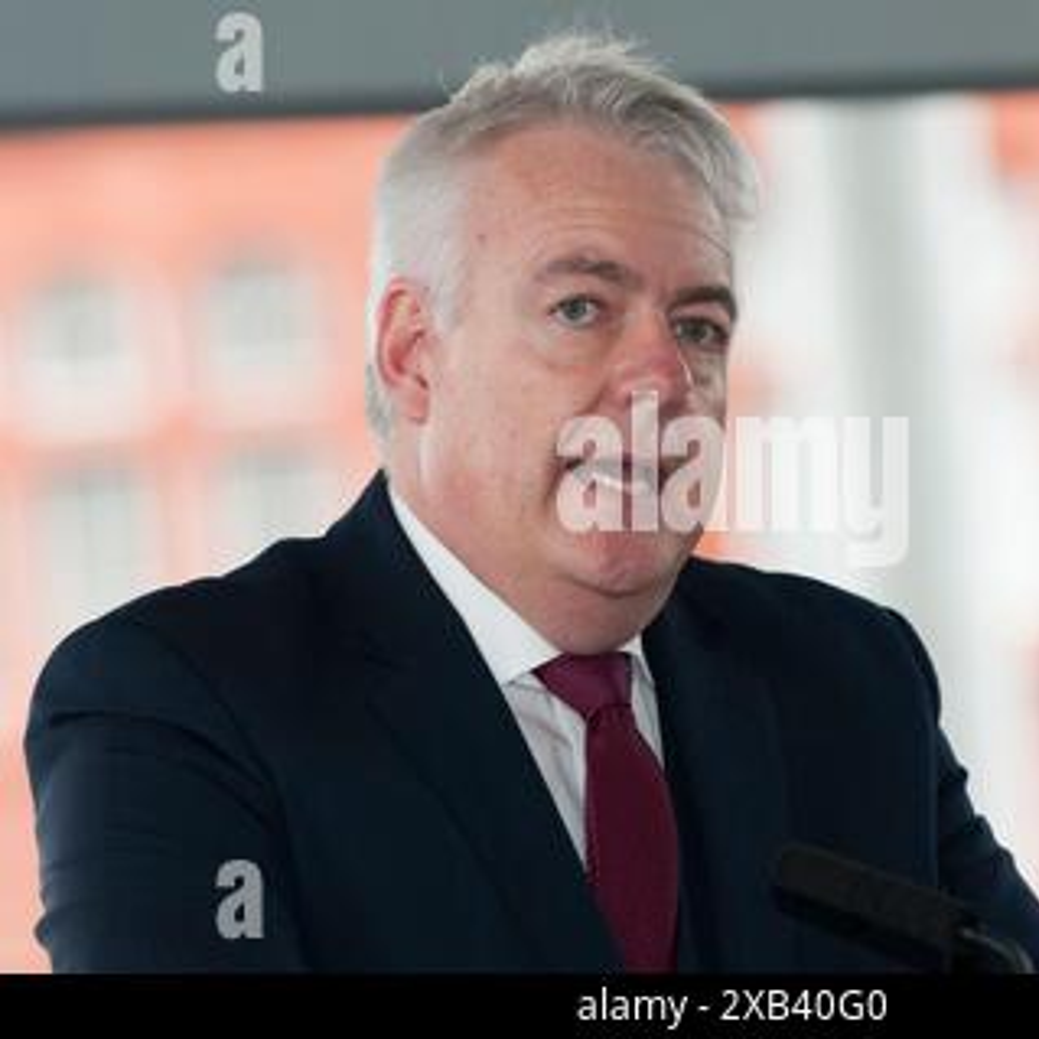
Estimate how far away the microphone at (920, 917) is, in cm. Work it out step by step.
Edge pixels: (774, 871), (1033, 969)
Real span parallel to the image plane ≈ 12.1 cm
Span in the image = √((1033 − 774)² + (969 − 871)²) = 277 px
Focal length ≈ 9560 px
Depth = focal length × real span ÷ span in the image = 9560 × 12.1 ÷ 277 = 417.6 cm
